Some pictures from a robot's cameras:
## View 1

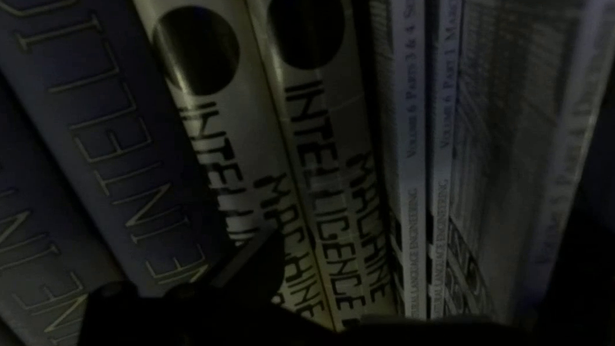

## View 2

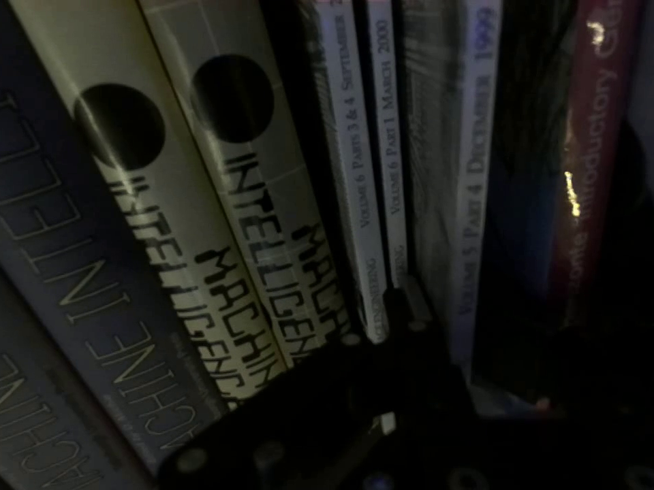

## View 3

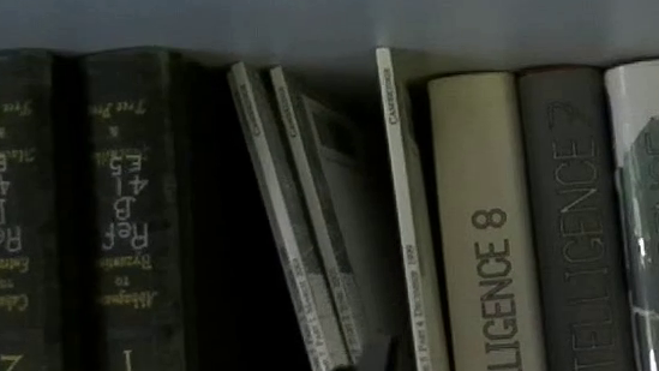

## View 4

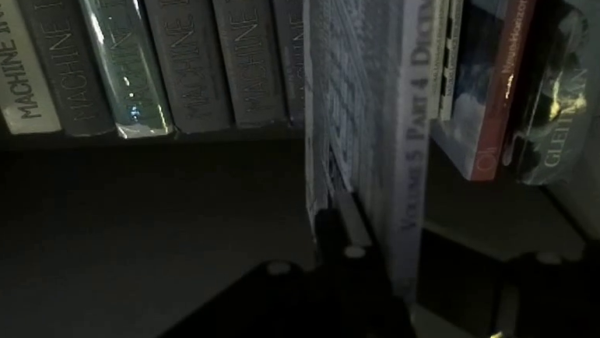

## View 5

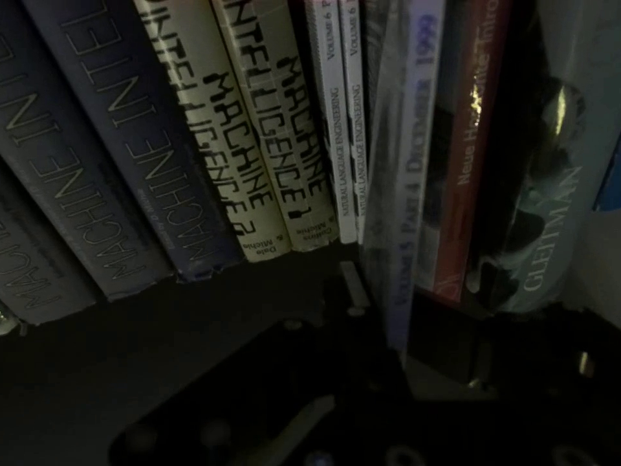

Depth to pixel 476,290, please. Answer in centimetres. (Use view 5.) 23.0
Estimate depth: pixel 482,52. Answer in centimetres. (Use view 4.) 35.2
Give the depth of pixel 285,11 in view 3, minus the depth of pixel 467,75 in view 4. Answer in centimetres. -6.4
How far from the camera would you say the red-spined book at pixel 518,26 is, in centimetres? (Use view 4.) 32.8
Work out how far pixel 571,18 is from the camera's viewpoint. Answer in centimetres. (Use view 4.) 30.9
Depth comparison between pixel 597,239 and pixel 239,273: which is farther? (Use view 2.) pixel 239,273
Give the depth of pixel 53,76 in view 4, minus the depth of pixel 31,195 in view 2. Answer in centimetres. 23.7
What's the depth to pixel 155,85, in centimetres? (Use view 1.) 11.1
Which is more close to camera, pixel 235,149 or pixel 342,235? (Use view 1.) pixel 235,149
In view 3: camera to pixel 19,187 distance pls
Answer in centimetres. 34.6
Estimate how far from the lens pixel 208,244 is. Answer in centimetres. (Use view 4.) 44.8
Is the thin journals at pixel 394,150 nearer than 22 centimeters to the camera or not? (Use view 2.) yes
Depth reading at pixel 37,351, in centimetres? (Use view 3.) 33.5
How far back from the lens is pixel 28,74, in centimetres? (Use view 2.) 12.1
